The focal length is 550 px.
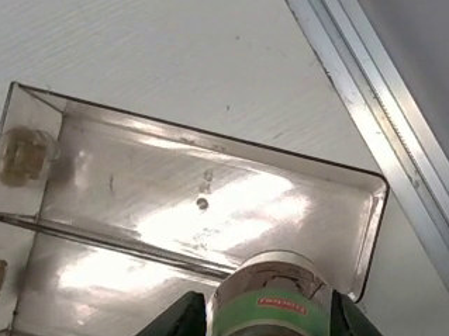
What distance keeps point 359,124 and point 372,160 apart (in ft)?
0.096

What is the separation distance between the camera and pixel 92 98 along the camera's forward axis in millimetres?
404

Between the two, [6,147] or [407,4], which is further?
[407,4]

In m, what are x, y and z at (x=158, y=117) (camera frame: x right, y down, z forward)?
(-0.044, -0.034, 0.396)

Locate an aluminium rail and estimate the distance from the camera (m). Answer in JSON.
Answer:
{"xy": [404, 138], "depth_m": 0.387}

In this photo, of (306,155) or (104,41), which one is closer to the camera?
(306,155)

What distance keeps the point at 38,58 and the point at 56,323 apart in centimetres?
18.5

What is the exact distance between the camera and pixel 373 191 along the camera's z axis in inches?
14.44

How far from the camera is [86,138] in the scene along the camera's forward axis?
15.76 inches

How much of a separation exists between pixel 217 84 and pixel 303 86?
0.059 m

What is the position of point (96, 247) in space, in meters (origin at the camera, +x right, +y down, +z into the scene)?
(-0.087, 0.056, 0.388)

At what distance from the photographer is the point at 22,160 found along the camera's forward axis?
13.88 inches

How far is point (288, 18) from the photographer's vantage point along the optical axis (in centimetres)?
39.3

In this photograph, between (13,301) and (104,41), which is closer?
(13,301)

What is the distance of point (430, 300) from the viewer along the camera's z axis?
35.1cm

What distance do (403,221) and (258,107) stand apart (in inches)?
4.96

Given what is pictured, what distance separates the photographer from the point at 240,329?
4.78 inches

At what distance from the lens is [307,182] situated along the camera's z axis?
374 millimetres
